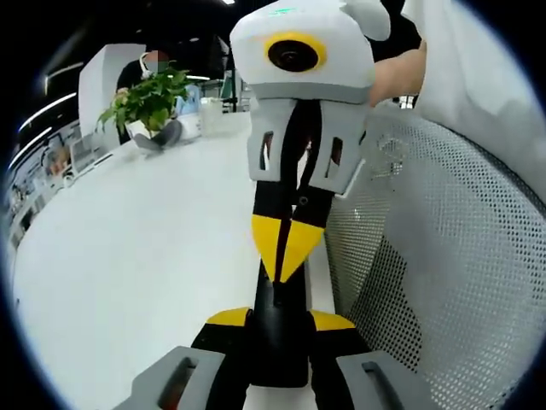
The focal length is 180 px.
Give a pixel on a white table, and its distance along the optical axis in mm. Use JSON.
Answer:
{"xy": [136, 256], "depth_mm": 153}

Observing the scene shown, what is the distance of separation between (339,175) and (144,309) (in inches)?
7.41

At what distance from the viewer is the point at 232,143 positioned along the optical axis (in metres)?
0.478

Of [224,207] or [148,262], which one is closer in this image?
[148,262]

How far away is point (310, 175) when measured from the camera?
0.350ft

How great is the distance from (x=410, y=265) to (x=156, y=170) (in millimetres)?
488

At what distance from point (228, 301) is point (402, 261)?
162 mm

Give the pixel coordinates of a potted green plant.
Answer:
(149,98)

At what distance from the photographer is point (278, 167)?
110mm

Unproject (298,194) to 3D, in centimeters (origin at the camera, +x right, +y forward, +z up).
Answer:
(1.0, 11.1, 1.7)

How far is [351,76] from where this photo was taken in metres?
0.065

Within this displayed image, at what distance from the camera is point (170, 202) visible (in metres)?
0.235

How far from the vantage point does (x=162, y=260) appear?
0.155m

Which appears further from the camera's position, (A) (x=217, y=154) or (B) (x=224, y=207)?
(A) (x=217, y=154)

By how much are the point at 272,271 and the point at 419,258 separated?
0.132 m

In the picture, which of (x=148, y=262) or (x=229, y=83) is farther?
(x=229, y=83)

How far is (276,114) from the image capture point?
10.4cm

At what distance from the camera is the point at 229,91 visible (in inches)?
53.63

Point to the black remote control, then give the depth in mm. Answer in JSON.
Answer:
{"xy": [277, 346], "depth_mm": 88}

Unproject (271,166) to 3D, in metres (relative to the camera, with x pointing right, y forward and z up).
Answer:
(-0.007, 0.111, 0.035)
